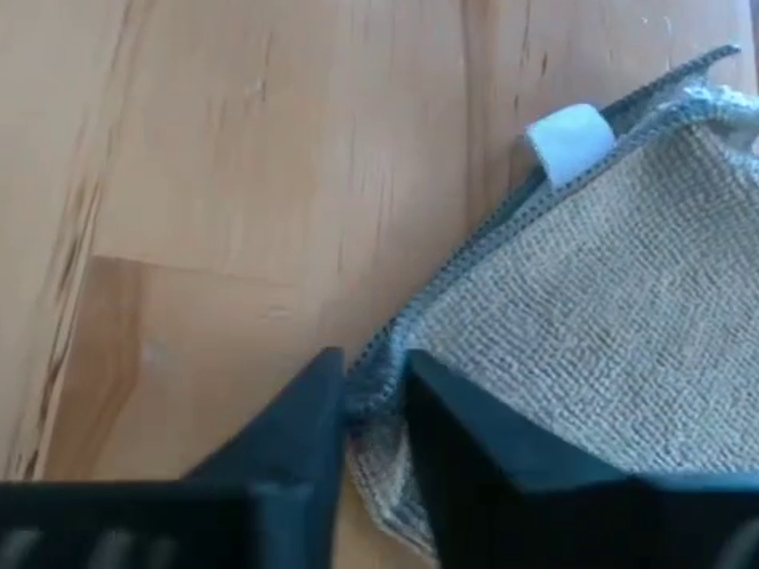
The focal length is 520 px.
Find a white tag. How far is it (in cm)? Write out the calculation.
Pixel: (569, 138)
Edge pixels: (556, 112), (587, 168)
Span in pixels = √((587 - 556)² + (168 - 112)²) = 64 px
Physical span ≈ 1.5 cm
Distance = focal length · physical span / span in pixels = 520 · 1.5 / 64 = 12.2 cm
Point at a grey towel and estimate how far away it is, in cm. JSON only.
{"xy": [627, 306], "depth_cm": 11.5}
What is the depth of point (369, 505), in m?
0.098
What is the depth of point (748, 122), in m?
0.118
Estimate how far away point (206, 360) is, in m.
0.096
